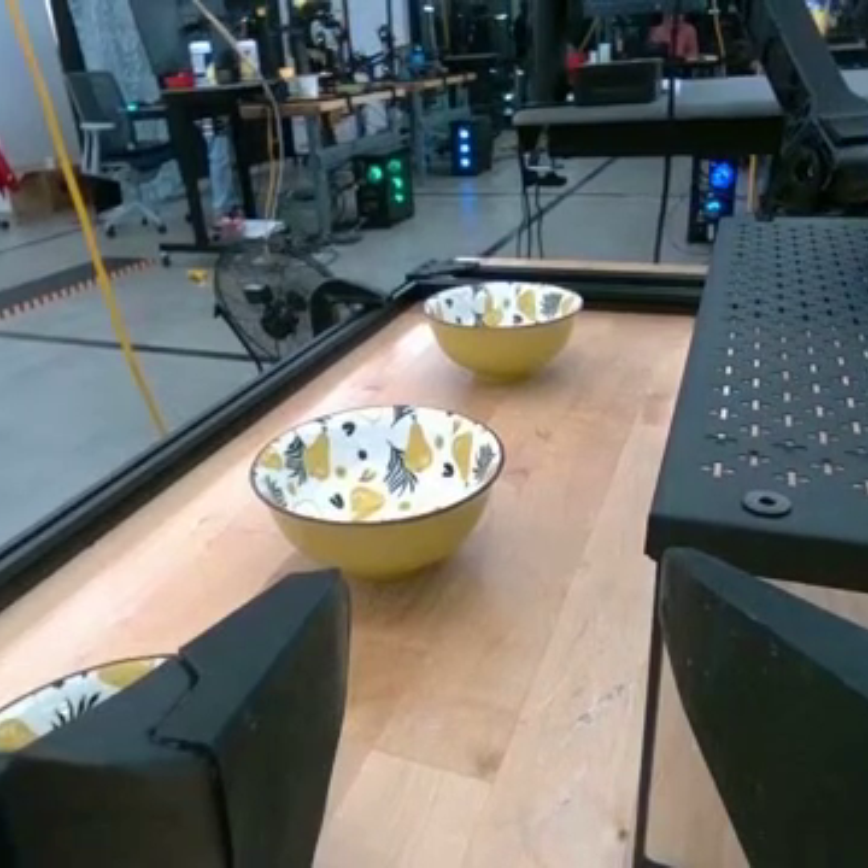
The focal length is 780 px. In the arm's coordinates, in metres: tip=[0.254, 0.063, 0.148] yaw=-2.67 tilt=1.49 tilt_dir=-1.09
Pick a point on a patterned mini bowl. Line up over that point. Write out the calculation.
Patterned mini bowl: at (20, 724)
Where the gripper would land: below the image
Error right in the image ≈ -0.149 m
Error up in the image ≈ 0.099 m
Image right, in the arm's axes = (cos(yaw), sin(yaw)) = (cos(-2.67), sin(-2.67)) = (-0.891, -0.454)
Image up, in the arm's axes = (-sin(yaw), cos(yaw)) = (0.454, -0.891)
Move = error right × image right + error up × image up = -0.149 × (-0.891, -0.454) + 0.099 × (0.454, -0.891) = (0.178, -0.021) m
Goal = tip + move = (0.254, 0.063) + (0.178, -0.021) = (0.432, 0.042) m
Distance to move = √(0.178² + (-0.021)²) = 0.179 m
Lined up already (within 0.02 m)? 0.179 ≥ 0.02, so no
